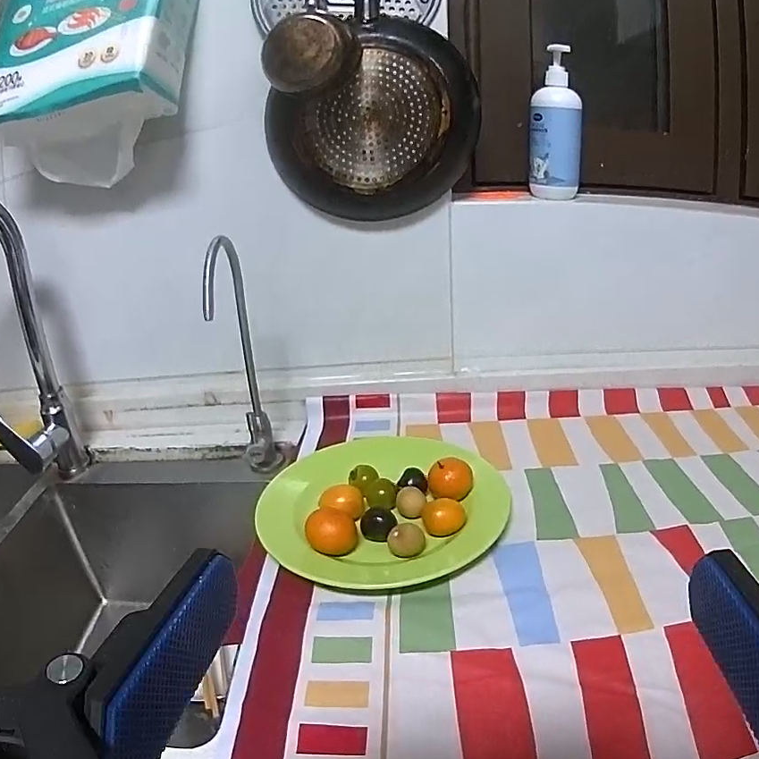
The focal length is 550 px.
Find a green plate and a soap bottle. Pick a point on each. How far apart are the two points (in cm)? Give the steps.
Green plate: pixel (282, 510), depth ≈ 45.6 cm
Soap bottle: pixel (556, 110), depth ≈ 55.1 cm
Difference in the image plane ≈ 49.6 cm
Depth difference = 55.1 − 45.6 = 9.5 cm
Distance = √(difference in the image plane² + depth difference²) = √(49.6² + 9.5²) = 50.5 cm
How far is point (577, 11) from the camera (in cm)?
56.4
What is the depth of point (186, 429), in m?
0.627
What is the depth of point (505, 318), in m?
0.647
